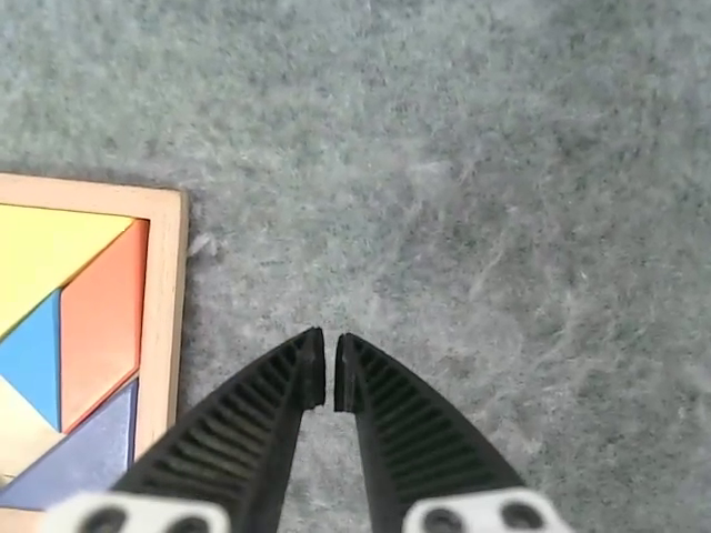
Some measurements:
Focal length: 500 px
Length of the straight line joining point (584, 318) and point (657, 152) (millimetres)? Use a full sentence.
The distance from point (584, 318) to point (657, 152) is 59 mm.
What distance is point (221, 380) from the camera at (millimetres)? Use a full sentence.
The range from the camera to point (221, 380) is 175 mm.
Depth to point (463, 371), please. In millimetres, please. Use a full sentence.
The camera depth at point (463, 371) is 173 mm.
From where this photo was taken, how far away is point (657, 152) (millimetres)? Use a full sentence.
Measured from the camera, point (657, 152) is 167 mm away.
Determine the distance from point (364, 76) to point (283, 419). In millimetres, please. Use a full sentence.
The actual distance between point (364, 76) and point (283, 419) is close to 116 mm.
